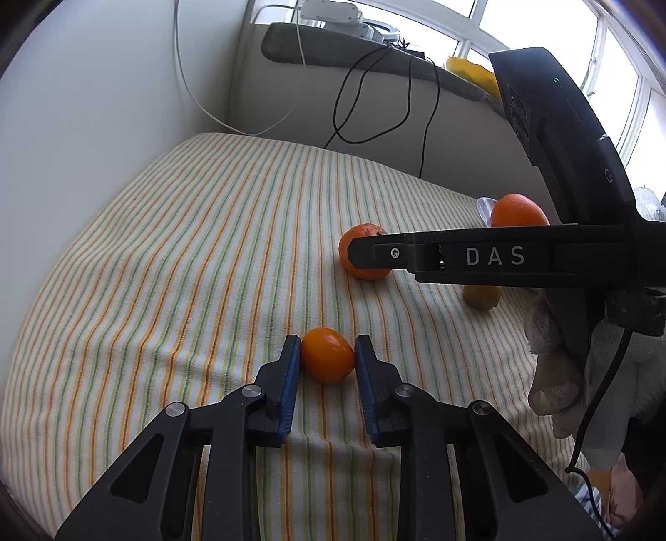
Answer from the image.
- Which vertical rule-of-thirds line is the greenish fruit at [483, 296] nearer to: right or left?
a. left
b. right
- b. right
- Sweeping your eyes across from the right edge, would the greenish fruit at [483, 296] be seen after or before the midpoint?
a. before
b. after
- a. before
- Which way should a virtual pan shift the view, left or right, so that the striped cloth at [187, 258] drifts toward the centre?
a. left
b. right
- a. left
